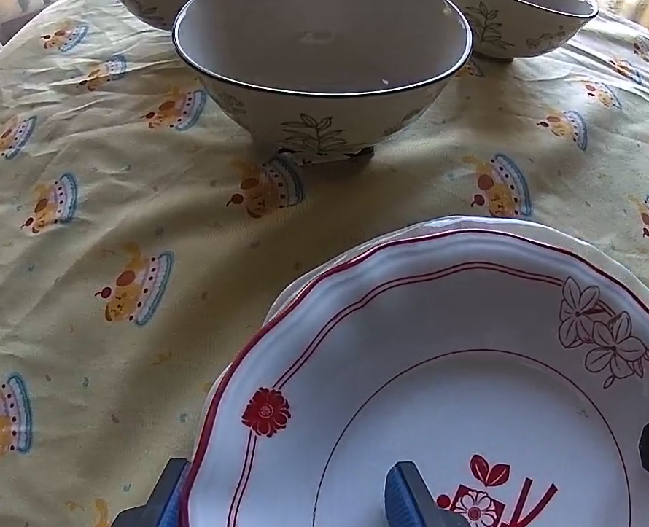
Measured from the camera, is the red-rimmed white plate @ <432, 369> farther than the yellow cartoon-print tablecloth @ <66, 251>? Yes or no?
No.
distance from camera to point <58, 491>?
Approximately 14.1 cm.
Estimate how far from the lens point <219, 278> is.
Approximately 18.4 cm.
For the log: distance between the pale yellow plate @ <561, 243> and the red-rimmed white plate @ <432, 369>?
Approximately 6.6 cm.
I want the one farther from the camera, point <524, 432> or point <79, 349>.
Point <79, 349>.
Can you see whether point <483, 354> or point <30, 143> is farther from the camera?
Point <30, 143>.
